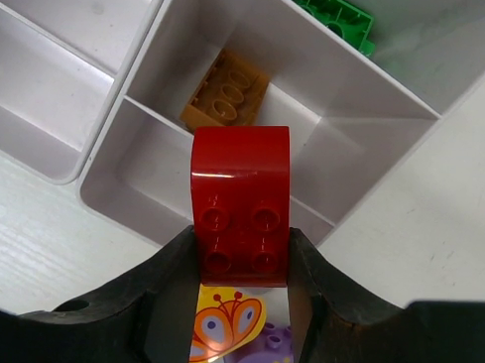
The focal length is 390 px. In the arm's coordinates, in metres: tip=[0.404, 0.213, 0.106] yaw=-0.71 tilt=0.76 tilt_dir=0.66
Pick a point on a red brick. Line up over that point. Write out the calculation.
Red brick: at (240, 194)
Going straight down, the gripper lands at: (243, 236)
Error right in the picture ≈ -0.005 m
Error up in the picture ≈ 0.020 m
Picture right, in the arm's axes = (cos(yaw), sin(yaw)) = (cos(-0.71), sin(-0.71)) = (0.758, -0.652)
Picture up, in the arm's axes = (-sin(yaw), cos(yaw)) = (0.652, 0.758)
Move = error right × picture right + error up × picture up = -0.005 × (0.758, -0.652) + 0.020 × (0.652, 0.758) = (0.009, 0.018) m
Goal = tip + move = (0.404, 0.213) + (0.009, 0.018) = (0.413, 0.231) m
Length of the move = √(0.009² + 0.018²) = 0.02012 m
Lined up to begin with (within 0.02 m)? 0.02012 ≥ 0.02, so no
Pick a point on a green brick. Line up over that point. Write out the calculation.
Green brick: at (329, 11)
Going straight down, the gripper lands at: (243, 236)
Error right in the picture ≈ 0.047 m
Error up in the picture ≈ 0.097 m
Picture right, in the arm's axes = (cos(yaw), sin(yaw)) = (cos(-0.71), sin(-0.71)) = (0.758, -0.652)
Picture up, in the arm's axes = (-sin(yaw), cos(yaw)) = (0.652, 0.758)
Move = error right × picture right + error up × picture up = 0.047 × (0.758, -0.652) + 0.097 × (0.652, 0.758) = (0.099, 0.043) m
Goal = tip + move = (0.404, 0.213) + (0.099, 0.043) = (0.503, 0.256) m
Length of the move = √(0.099² + 0.043²) = 0.108 m
Lined up to begin with (within 0.02 m)? 0.108 ≥ 0.02, so no
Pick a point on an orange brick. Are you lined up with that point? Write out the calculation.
Orange brick: at (225, 100)
Going straight down, the gripper lands at: (243, 236)
Error right in the picture ≈ -0.002 m
Error up in the picture ≈ 0.055 m
Picture right, in the arm's axes = (cos(yaw), sin(yaw)) = (cos(-0.71), sin(-0.71)) = (0.758, -0.652)
Picture up, in the arm's axes = (-sin(yaw), cos(yaw)) = (0.652, 0.758)
Move = error right × picture right + error up × picture up = -0.002 × (0.758, -0.652) + 0.055 × (0.652, 0.758) = (0.034, 0.043) m
Goal = tip + move = (0.404, 0.213) + (0.034, 0.043) = (0.438, 0.256) m
Length of the move = √(0.034² + 0.043²) = 0.055 m
Lined up (within 0.02 m)? 0.055 ≥ 0.02, so no
